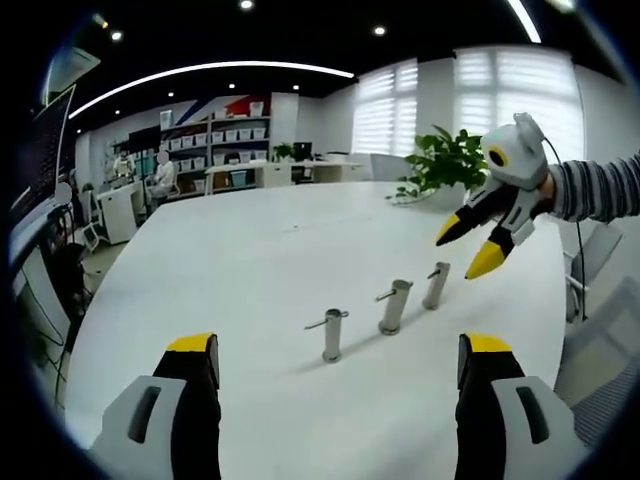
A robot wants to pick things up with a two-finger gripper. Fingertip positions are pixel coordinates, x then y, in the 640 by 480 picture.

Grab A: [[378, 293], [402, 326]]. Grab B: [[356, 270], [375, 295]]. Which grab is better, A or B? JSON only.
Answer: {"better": "A", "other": "misses"}

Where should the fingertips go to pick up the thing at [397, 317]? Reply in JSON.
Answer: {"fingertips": [[364, 300], [423, 318]]}

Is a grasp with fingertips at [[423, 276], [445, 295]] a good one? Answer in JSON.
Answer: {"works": true}

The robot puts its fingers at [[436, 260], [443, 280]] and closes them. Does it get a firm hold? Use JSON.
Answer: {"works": false, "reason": "finger_hits_object"}

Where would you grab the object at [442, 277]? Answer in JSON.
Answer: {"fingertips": [[420, 280], [449, 290]]}

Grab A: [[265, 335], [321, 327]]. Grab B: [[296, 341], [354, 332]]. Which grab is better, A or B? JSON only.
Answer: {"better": "B", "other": "finger_hits_object"}

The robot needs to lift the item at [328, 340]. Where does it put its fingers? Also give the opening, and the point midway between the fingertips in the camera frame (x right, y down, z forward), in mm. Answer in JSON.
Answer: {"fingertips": [[291, 343], [358, 330]], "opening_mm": 63, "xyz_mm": [-6, 84, 178]}

